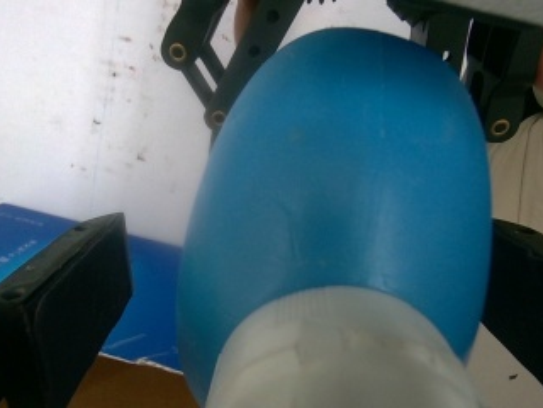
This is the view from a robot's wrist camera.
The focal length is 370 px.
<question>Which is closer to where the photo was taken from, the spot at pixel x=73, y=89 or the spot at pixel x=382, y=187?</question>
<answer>When the spot at pixel x=73, y=89 and the spot at pixel x=382, y=187 are compared by distance to the camera, the closer is the spot at pixel x=382, y=187.</answer>
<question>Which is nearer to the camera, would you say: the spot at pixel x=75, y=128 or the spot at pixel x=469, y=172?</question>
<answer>From the camera's viewpoint, the closer of the spot at pixel x=75, y=128 and the spot at pixel x=469, y=172 is the spot at pixel x=469, y=172.</answer>
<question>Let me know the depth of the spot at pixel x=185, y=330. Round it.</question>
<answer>The spot at pixel x=185, y=330 has a depth from the camera of 8 centimeters.</answer>
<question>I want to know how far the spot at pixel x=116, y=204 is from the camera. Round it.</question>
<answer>The z-distance from the camera to the spot at pixel x=116, y=204 is 36 centimeters.</answer>
